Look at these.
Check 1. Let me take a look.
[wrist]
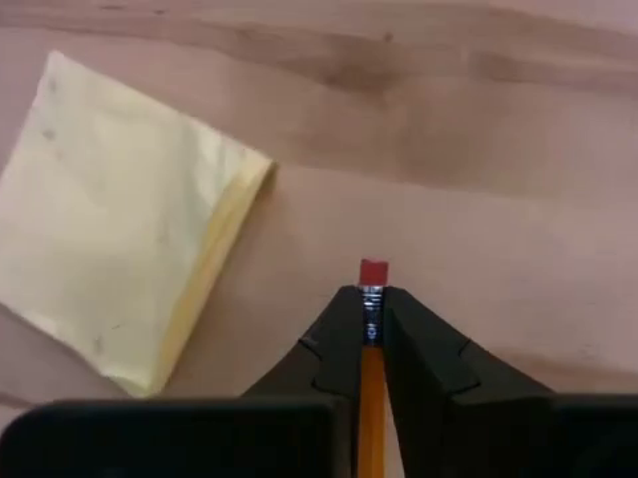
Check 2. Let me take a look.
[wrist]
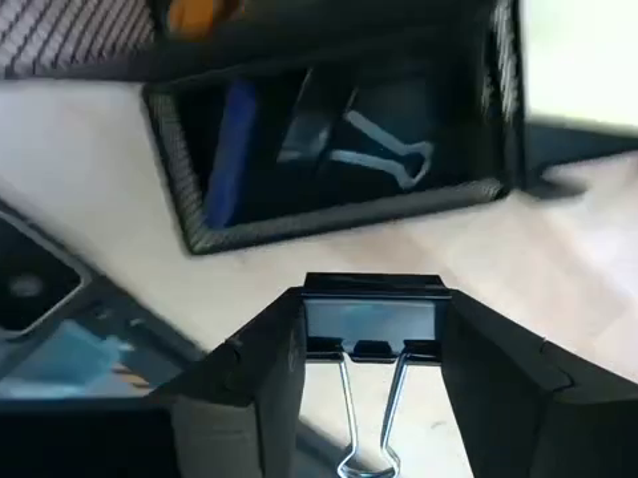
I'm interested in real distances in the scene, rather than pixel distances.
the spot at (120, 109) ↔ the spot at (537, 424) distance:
162 millimeters
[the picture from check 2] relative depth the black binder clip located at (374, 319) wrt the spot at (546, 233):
-78 millimeters
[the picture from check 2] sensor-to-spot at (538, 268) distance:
178 millimeters
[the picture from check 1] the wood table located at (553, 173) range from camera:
124 millimeters
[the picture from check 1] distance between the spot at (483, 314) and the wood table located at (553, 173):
46 millimeters
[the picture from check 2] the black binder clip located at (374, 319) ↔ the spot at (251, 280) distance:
93 millimeters
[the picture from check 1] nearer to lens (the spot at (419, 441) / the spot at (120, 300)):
The spot at (419, 441)
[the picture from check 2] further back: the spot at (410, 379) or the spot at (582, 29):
The spot at (410, 379)
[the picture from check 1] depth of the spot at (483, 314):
122 millimeters
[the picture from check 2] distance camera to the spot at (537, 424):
62 millimeters
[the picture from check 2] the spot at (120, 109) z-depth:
161 millimeters
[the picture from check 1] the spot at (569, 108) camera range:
125 millimeters
